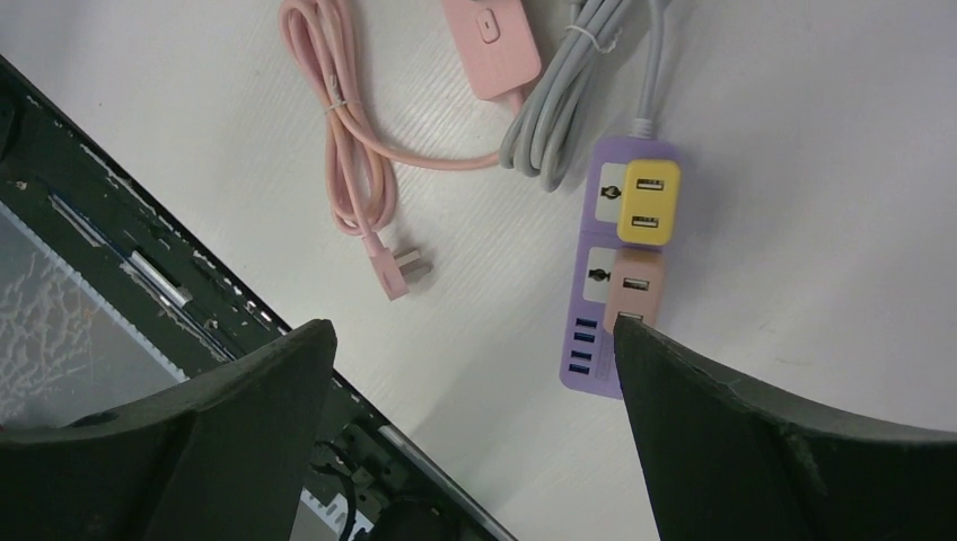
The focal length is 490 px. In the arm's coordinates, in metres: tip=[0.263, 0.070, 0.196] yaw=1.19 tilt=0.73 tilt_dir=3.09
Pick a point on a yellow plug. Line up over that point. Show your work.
Yellow plug: pixel (652, 175)
Where the gripper would land: (552, 240)
Error right in the image ≈ 0.057 m
Error up in the image ≈ 0.044 m
Image right, in the arm's axes = (cos(yaw), sin(yaw)) = (cos(1.19), sin(1.19)) = (0.372, 0.928)
Image up, in the arm's axes = (-sin(yaw), cos(yaw)) = (-0.928, 0.372)
Move = error right · image right + error up · image up = 0.057 · (0.372, 0.928) + 0.044 · (-0.928, 0.372) = (-0.020, 0.069) m
Target = tip + move = (0.263, 0.070) + (-0.020, 0.069) = (0.243, 0.139) m
Length of the move = √((-0.020)² + 0.069²) = 0.072 m
Lined up to begin with (within 0.02 m)? 0.072 ≥ 0.02, so no
